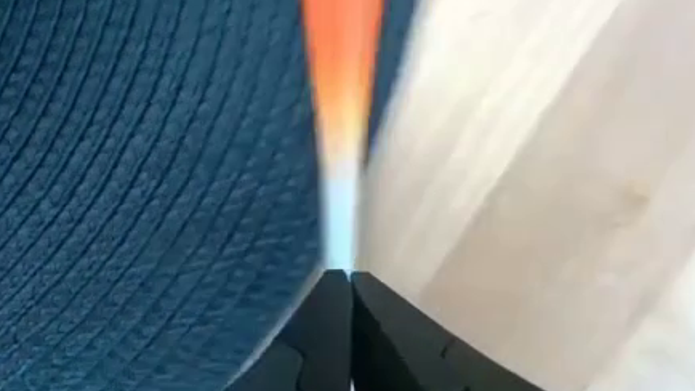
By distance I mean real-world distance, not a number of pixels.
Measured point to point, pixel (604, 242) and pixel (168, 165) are 3.6 inches apart.
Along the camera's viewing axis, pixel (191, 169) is 3.9 inches out.
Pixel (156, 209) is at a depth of 3.9 inches.
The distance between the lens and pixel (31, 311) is 4.1 inches.
